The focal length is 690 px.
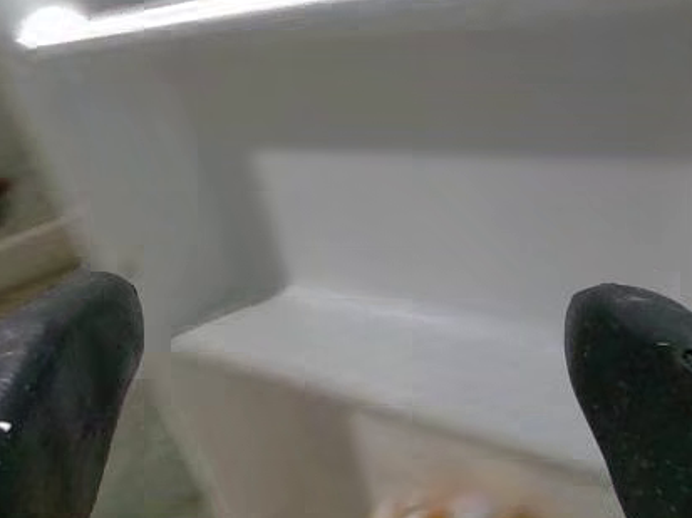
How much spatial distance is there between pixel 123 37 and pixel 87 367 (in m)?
0.27

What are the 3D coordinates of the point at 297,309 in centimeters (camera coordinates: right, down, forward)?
(-3.4, 3.5, 46.0)

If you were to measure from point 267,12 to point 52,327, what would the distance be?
0.21 m

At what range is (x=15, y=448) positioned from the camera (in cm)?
6.0

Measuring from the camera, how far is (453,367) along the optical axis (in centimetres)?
38.0

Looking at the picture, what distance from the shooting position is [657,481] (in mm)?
79

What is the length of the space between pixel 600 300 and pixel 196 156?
36.3 cm

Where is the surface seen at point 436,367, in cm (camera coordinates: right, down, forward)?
(5.1, 6.2, 38.5)

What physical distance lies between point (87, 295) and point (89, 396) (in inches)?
0.52

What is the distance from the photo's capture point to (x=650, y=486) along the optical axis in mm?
81

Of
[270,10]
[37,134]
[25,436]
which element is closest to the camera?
[25,436]

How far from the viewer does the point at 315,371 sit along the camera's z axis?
1.360ft

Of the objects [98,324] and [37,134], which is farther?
[37,134]

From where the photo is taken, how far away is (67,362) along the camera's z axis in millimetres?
72

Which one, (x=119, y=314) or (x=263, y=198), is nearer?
(x=119, y=314)

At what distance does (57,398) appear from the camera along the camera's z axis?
0.225 ft

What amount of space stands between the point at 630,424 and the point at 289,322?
1.240 ft

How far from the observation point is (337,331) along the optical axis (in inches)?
17.14

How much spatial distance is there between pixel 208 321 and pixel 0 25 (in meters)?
0.23

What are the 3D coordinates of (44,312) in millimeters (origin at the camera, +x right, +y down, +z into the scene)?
(-35, 6, 76)

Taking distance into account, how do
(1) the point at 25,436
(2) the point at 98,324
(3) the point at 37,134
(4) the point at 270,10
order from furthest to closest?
(3) the point at 37,134, (4) the point at 270,10, (2) the point at 98,324, (1) the point at 25,436

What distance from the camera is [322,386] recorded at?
1.340ft

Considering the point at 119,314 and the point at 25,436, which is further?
the point at 119,314
